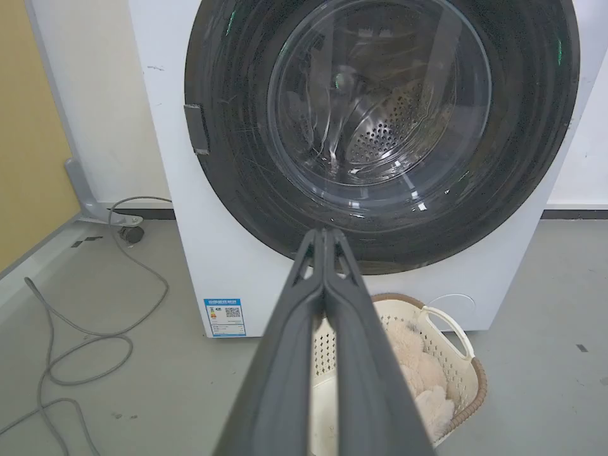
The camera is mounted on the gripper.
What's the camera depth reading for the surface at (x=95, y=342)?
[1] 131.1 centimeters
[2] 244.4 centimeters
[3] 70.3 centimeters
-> [3] 70.3 centimeters
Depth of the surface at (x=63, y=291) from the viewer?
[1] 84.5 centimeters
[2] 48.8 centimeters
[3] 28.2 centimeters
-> [1] 84.5 centimeters
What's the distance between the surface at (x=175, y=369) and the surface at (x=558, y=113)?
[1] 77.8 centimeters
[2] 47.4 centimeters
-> [1] 77.8 centimeters
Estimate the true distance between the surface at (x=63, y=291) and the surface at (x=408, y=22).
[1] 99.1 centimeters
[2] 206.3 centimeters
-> [1] 99.1 centimeters
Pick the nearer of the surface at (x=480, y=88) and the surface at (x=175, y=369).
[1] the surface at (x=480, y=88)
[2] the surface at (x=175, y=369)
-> [1] the surface at (x=480, y=88)
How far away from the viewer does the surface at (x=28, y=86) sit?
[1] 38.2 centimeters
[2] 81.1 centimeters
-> [2] 81.1 centimeters
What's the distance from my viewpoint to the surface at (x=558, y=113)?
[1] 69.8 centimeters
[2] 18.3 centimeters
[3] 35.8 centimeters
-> [3] 35.8 centimeters
